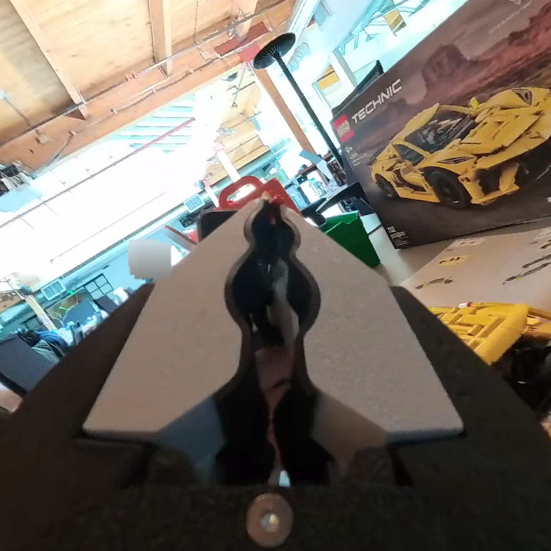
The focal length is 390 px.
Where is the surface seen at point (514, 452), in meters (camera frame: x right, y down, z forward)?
(0.037, 0.027, 0.062)

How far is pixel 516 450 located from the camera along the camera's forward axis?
6.3 centimetres

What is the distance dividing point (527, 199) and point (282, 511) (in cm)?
52.6

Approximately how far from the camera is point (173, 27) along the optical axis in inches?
182.39

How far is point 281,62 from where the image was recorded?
3013mm

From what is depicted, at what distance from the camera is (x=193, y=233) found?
58.62 inches

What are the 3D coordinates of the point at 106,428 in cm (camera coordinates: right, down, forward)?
(-2.8, 2.5, 6.6)

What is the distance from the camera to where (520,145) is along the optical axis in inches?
17.18

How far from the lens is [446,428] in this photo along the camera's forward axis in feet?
0.216

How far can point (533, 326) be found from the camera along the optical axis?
24.3cm

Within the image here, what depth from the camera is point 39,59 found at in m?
3.862

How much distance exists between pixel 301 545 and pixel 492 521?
27 millimetres

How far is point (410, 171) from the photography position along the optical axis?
0.580m

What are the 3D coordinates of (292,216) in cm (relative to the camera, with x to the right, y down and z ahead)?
(0.5, -2.0, 12.3)
